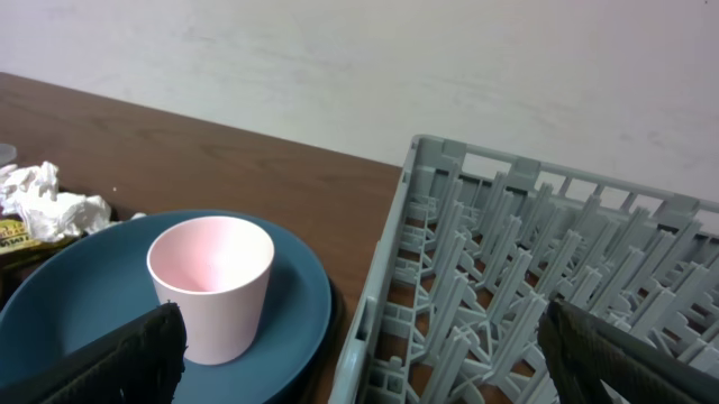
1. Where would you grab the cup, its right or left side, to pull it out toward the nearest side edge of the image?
Left
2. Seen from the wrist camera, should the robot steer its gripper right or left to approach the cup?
Left
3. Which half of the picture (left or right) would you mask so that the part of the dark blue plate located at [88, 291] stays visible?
Right
